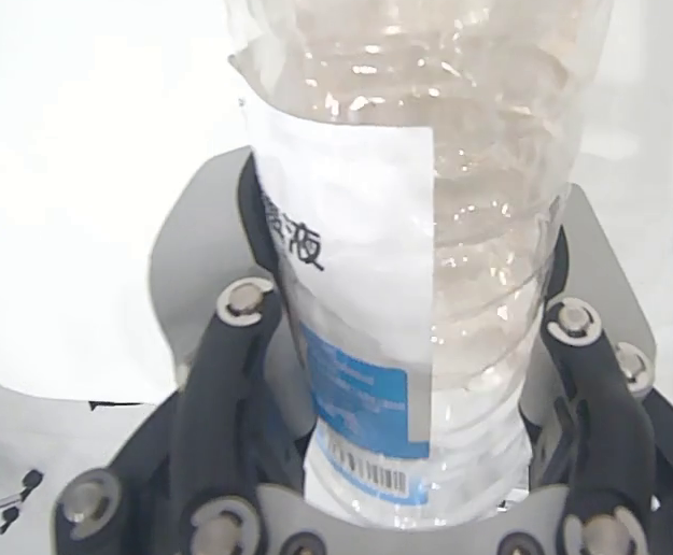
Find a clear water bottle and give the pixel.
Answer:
(414, 52)

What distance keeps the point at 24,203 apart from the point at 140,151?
5.9 centimetres

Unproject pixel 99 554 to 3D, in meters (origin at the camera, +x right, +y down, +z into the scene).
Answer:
(-0.030, 0.035, 0.074)

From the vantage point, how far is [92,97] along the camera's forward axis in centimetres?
15.5

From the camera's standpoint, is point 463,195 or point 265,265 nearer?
point 463,195

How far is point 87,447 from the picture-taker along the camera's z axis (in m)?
1.822

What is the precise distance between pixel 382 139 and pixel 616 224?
9.8 cm

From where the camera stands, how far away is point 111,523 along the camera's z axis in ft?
0.251

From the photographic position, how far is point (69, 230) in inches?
7.72

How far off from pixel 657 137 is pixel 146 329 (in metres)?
0.196

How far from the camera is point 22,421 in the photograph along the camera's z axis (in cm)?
181.7

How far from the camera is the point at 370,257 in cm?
8.2

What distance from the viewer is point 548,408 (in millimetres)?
91

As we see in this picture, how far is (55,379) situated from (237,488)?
23.0 cm

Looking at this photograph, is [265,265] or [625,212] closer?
[265,265]

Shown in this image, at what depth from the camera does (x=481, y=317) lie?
0.296 ft

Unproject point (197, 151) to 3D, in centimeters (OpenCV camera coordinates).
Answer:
(-4.1, -3.8, 15.8)

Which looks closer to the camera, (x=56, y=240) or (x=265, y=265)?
(x=265, y=265)
